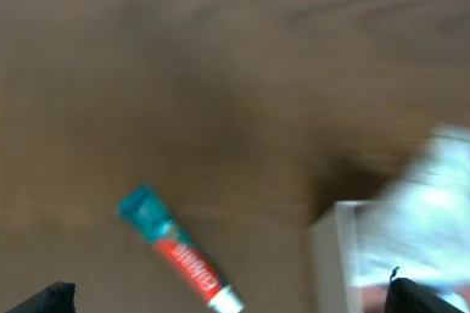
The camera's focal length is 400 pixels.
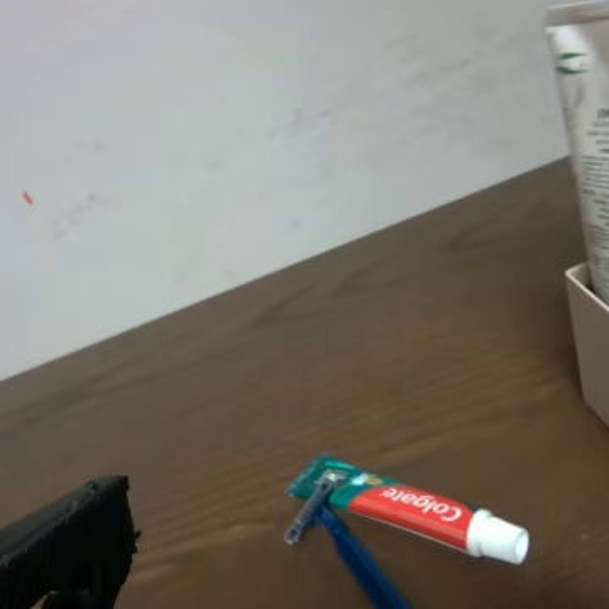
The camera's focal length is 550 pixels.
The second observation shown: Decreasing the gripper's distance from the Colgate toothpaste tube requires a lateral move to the right.
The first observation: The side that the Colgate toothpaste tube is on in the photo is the left.
